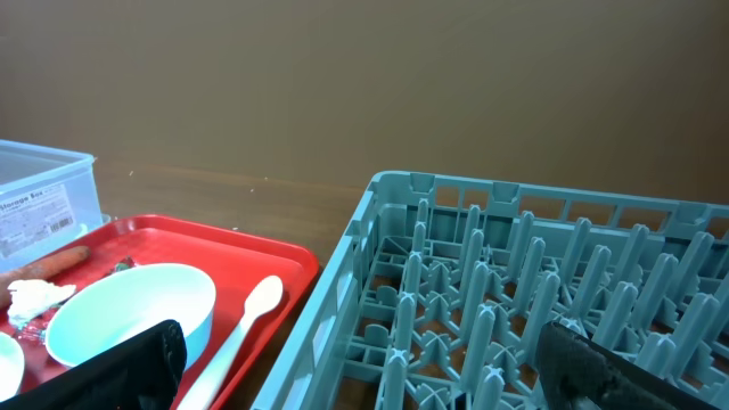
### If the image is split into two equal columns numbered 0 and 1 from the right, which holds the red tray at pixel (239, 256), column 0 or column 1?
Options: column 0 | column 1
column 1

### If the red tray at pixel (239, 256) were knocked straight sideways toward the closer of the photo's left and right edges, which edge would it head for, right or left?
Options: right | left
left

